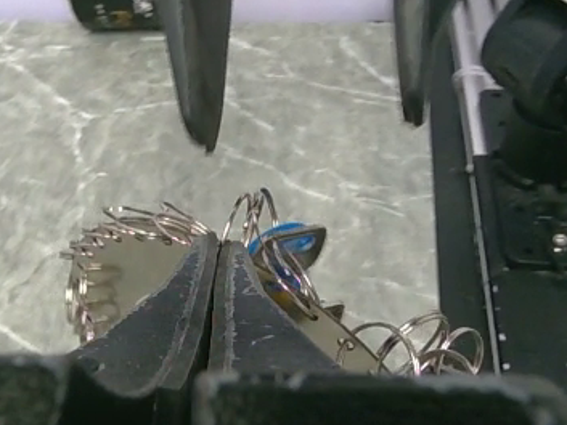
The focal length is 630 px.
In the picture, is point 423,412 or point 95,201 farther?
point 95,201

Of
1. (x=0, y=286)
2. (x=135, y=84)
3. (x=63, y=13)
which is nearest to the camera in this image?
(x=0, y=286)

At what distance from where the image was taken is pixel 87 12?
0.66m

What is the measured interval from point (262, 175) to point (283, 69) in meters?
0.16

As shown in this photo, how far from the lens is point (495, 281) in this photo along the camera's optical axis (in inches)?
17.33

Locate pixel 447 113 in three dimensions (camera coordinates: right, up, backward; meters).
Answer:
(0.148, 0.091, -0.576)

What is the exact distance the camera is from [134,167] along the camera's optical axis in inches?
21.32

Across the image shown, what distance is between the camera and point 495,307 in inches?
16.85

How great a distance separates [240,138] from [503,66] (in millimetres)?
233

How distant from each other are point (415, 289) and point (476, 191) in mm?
109

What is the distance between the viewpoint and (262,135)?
22.21 inches

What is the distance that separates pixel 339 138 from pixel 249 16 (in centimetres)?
27.1

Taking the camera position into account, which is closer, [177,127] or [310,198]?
[310,198]

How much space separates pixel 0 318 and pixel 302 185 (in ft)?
0.82

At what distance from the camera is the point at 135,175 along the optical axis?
1.755 feet

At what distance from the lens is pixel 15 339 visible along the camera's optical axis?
0.43 meters

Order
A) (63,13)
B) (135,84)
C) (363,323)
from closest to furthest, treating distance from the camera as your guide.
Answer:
(363,323)
(135,84)
(63,13)

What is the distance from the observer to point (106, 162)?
1.800ft

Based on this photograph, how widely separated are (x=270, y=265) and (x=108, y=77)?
0.54m

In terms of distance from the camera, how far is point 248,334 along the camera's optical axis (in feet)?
0.30

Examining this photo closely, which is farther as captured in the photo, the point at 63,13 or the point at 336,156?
the point at 63,13

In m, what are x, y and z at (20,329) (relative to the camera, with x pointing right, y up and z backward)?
(-0.184, -0.082, -0.432)

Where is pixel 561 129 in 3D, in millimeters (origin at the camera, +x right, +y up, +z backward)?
(191, 58, -441)
